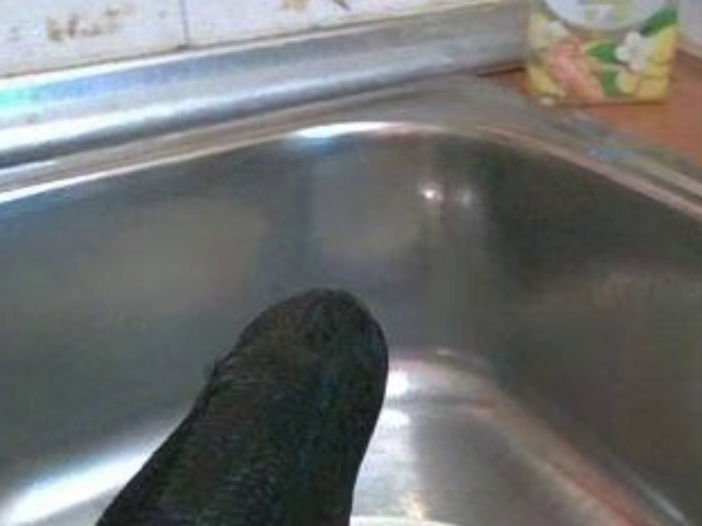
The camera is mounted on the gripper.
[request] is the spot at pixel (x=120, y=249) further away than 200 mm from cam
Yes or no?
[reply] Yes
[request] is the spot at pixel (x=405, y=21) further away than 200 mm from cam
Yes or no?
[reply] Yes
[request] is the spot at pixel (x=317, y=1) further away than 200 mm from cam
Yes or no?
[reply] Yes
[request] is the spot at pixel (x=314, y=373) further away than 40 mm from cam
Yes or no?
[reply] Yes
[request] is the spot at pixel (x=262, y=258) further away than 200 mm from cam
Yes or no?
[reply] Yes
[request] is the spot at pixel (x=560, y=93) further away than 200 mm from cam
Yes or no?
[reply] Yes
